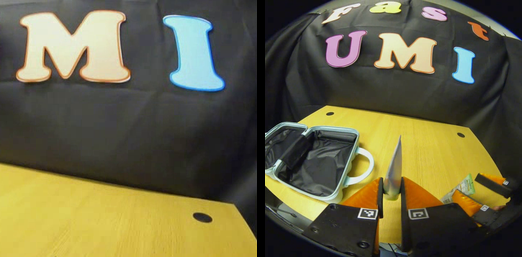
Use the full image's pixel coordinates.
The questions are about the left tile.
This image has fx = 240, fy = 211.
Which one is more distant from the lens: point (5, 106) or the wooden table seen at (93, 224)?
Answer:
Point (5, 106) is the farther one.
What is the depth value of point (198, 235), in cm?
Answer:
46.8 cm or so.
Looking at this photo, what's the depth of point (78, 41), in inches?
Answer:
That's 28.3 in.
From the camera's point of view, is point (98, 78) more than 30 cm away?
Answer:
yep
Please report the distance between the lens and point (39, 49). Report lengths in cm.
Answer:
Close to 71.8 cm.
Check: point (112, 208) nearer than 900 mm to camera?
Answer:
yep
